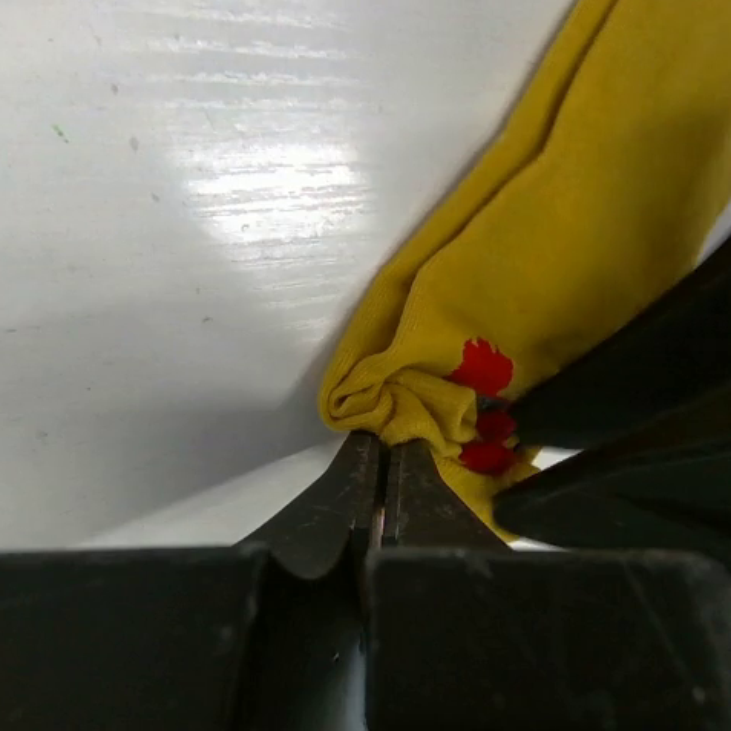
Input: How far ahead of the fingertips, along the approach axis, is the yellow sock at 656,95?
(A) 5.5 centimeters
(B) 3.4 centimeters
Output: (A)
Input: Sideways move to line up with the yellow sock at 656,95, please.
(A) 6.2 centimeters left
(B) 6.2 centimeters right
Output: (B)
